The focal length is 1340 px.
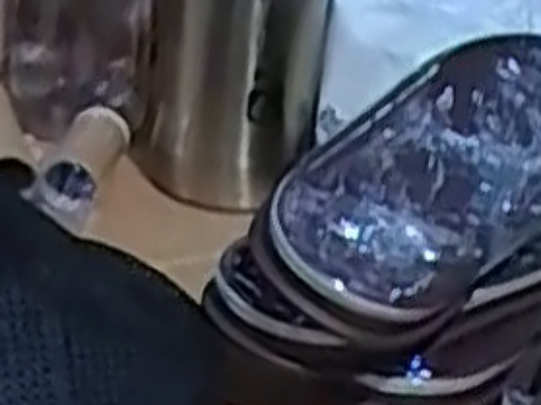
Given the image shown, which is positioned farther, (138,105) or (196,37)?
(138,105)

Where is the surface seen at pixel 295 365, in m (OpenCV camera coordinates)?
(0.009, 0.058, 0.486)

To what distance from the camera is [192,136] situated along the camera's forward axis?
658 millimetres

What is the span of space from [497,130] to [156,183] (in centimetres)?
18.4

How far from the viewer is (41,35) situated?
2.341 feet

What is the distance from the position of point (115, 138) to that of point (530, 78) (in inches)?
8.32

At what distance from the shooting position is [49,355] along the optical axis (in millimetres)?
407

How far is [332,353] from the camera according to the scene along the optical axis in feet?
1.571

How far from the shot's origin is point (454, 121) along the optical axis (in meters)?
0.574

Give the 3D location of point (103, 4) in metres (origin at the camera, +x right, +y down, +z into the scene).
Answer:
(-0.092, -0.109, 0.746)

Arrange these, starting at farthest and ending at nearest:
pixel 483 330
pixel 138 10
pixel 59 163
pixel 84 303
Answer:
pixel 138 10 → pixel 59 163 → pixel 483 330 → pixel 84 303

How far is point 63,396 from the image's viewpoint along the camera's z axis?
39.7cm

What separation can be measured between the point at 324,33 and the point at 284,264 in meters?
0.221

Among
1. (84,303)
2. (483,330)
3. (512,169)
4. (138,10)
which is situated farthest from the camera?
(138,10)

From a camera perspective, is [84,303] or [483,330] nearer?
[84,303]

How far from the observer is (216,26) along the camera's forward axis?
63.5cm

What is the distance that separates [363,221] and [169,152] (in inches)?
7.86

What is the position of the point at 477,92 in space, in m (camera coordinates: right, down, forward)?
(0.092, -0.049, 0.591)

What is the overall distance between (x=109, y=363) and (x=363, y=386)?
11.6 cm

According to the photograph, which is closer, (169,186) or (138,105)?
(169,186)

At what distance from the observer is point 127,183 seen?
68.8cm

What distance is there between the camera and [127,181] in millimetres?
687

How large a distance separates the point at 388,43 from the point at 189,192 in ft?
0.402
